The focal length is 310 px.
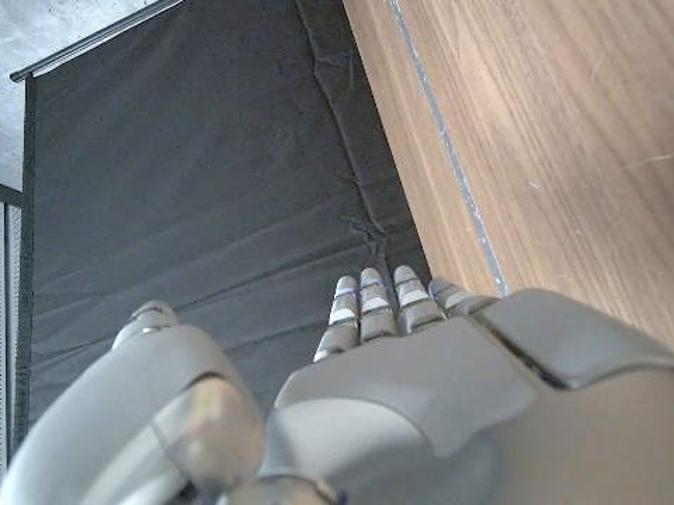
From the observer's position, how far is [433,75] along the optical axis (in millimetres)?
321

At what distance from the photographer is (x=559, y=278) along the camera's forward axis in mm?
204

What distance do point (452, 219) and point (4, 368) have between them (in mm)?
1604

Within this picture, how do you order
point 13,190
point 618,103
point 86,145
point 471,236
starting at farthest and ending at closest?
point 13,190 → point 86,145 → point 471,236 → point 618,103

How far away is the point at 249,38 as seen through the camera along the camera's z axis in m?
0.767

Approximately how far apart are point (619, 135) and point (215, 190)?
0.658 meters

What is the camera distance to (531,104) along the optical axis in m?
0.188

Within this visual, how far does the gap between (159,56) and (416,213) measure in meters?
0.759

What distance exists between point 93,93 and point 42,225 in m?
0.339

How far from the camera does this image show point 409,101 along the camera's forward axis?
0.422 m

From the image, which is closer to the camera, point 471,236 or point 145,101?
point 471,236

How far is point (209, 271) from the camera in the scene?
0.618 m

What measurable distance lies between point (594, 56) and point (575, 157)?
0.043m

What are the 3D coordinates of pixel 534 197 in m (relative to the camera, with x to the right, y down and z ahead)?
(0.129, -0.033, 0.208)

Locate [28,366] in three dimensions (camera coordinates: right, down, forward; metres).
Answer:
(-0.634, 0.217, 0.627)

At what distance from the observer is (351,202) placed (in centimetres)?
61.0

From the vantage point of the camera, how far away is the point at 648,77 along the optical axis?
4.78 inches

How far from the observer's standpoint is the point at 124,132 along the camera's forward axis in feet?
2.476

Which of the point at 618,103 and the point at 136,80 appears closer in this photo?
the point at 618,103

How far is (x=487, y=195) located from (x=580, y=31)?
137 millimetres

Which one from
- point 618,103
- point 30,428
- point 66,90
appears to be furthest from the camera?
point 66,90

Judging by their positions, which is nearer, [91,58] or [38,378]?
[38,378]

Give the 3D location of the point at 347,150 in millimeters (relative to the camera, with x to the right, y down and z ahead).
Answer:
(21, -190, 643)
